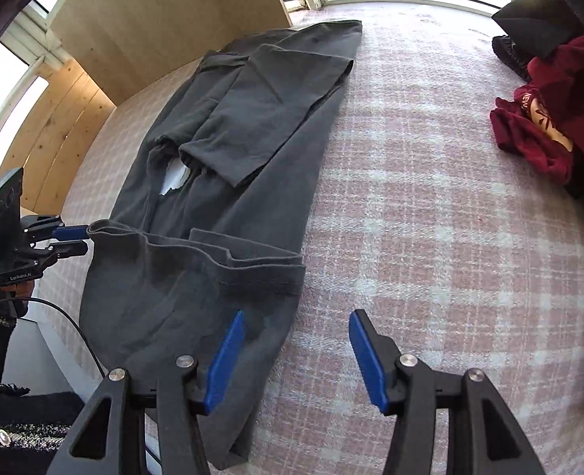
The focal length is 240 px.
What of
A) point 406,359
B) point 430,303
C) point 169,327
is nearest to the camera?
point 406,359

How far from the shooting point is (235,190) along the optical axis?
0.697ft

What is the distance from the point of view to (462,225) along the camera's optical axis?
0.147 meters

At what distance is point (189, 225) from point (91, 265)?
16.4 centimetres

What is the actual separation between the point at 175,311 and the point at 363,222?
0.571 feet

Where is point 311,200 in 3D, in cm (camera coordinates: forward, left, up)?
(19.0, -1.5, 3.0)

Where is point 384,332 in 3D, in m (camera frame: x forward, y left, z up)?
(0.144, -0.062, -0.063)

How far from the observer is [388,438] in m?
0.115

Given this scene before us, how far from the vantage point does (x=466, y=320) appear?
0.126 meters

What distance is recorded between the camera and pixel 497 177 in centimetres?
14.6

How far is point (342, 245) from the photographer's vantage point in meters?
0.173

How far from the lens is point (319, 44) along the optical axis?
266 millimetres

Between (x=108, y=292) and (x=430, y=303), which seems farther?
(x=108, y=292)

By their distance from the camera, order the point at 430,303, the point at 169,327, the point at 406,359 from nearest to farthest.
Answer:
the point at 406,359 → the point at 430,303 → the point at 169,327

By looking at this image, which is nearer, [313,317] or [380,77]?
[313,317]

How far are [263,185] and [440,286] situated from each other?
0.157 m

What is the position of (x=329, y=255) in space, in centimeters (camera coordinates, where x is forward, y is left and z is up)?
(17.3, -2.7, -1.3)

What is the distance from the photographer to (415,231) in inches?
6.25

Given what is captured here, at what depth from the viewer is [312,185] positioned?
193mm

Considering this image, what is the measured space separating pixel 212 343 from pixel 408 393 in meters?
0.079

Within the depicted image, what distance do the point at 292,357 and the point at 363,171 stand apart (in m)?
0.153

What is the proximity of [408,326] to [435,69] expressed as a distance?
0.287 metres
